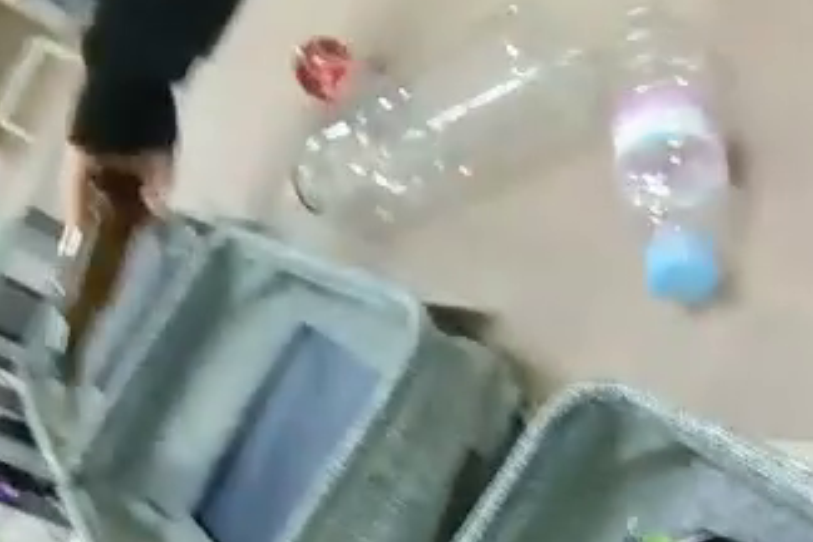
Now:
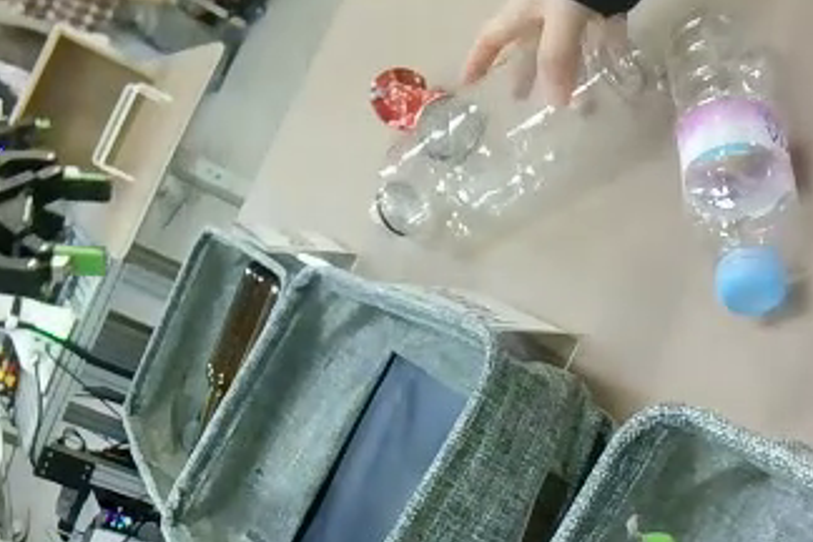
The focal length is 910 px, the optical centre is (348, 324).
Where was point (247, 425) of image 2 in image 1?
[149, 392]
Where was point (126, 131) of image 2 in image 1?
[29, 89]
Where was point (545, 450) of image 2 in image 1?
[463, 423]
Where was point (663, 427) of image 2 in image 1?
[595, 404]
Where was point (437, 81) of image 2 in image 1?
[363, 51]
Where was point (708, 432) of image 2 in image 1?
[644, 410]
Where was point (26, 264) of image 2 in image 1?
moved
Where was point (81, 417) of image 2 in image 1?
out of view
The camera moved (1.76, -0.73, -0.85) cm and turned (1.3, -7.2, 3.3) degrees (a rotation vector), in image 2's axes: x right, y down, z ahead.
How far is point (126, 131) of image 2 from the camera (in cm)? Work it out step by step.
Match in image 1: (29, 89)
Lens distortion: too large to triangulate
Depth by eye: about 238.0 cm
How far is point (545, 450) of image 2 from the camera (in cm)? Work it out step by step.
Match in image 1: (463, 423)
Lens distortion: small
With the camera's turn undone = (463, 423) rotated by (-1.3, 7.2, -3.3) degrees = (588, 436)
Shift in x = 588 - 545 = 43 px
Pixels from centre = 588 - 348 = 240 px
Depth = (focal length * move right - pixels from centre * move ahead) / shift = (910 * 1.76 - 240 * (-0.85)) / 43 = (1601.6 - (-204)) / 43 = 1805.6 / 43 = 42.0 cm
